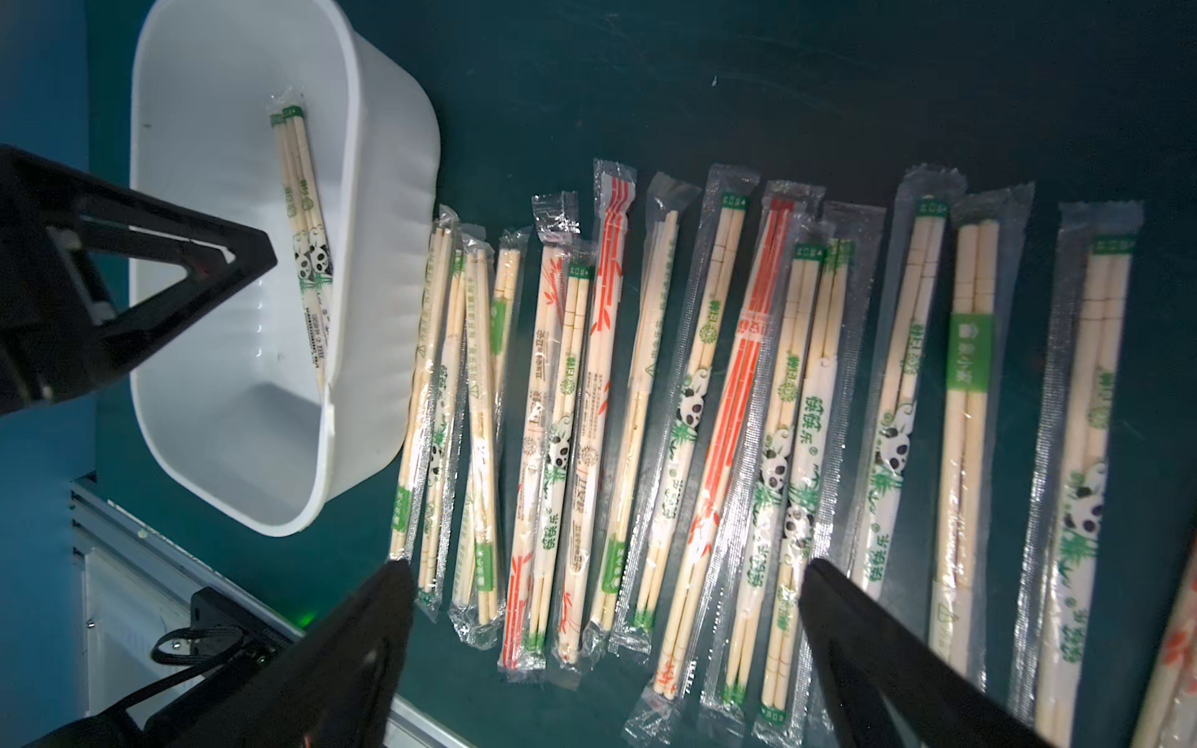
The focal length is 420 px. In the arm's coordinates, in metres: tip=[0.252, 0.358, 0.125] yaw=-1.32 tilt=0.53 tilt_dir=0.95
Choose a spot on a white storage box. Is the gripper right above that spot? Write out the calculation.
White storage box: pixel (243, 437)
Going straight down, the gripper lands at: (683, 457)
Error right in the image ≈ -0.274 m
Error up in the image ≈ -0.011 m, ignoring height (the point only appears above the landing spot because of the viewpoint)
Image right, in the arm's axes = (cos(yaw), sin(yaw)) = (cos(-1.32), sin(-1.32)) = (0.248, -0.969)
Image up, in the arm's axes = (-sin(yaw), cos(yaw)) = (0.969, 0.248)
Move = error right × image right + error up × image up = -0.274 × (0.248, -0.969) + (-0.011) × (0.969, 0.248) = (-0.079, 0.263) m
Target = tip + move = (0.252, 0.358) + (-0.079, 0.263) = (0.173, 0.621) m
Length of the move = √((-0.079)² + 0.263²) = 0.275 m
Lined up (within 0.02 m)? 0.275 ≥ 0.02, so no
